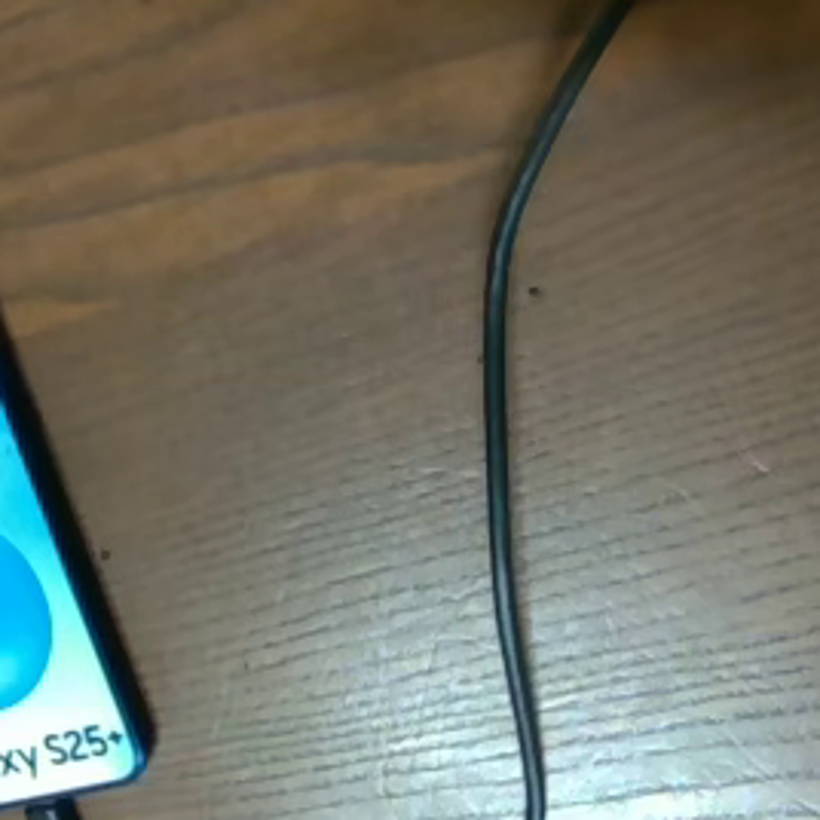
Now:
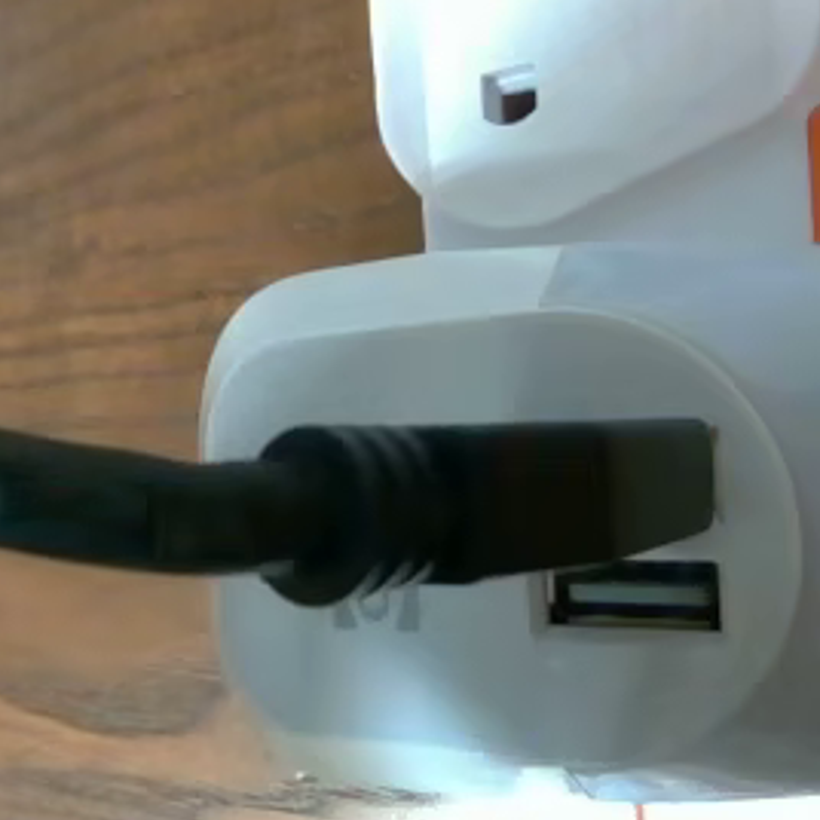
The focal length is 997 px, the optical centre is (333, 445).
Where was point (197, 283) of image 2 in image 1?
out of view
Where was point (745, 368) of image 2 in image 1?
out of view
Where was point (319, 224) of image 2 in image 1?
out of view
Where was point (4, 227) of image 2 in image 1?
out of view
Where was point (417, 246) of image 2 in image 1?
out of view
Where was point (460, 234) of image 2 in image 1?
out of view
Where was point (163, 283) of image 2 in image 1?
out of view
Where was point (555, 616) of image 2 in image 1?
out of view
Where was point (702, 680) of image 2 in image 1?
out of view
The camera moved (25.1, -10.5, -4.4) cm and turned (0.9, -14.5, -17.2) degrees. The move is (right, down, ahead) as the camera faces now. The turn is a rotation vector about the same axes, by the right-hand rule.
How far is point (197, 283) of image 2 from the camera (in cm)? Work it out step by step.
Same point in image 1: out of view, so can't triangulate
Estimated depth ≈ 16.7 cm
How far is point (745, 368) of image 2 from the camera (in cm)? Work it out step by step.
Same point in image 1: out of view, so can't triangulate
Estimated depth ≈ 7.0 cm
